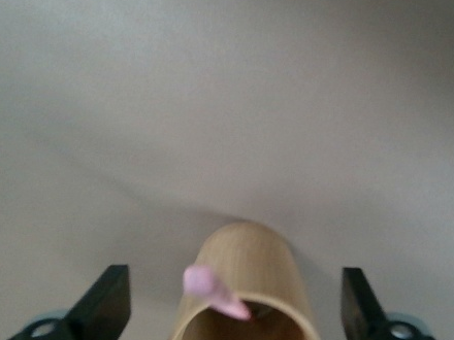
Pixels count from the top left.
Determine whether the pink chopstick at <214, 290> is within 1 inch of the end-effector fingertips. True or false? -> False
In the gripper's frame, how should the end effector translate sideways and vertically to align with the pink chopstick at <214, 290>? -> Left by 1.4 cm and down by 2.0 cm
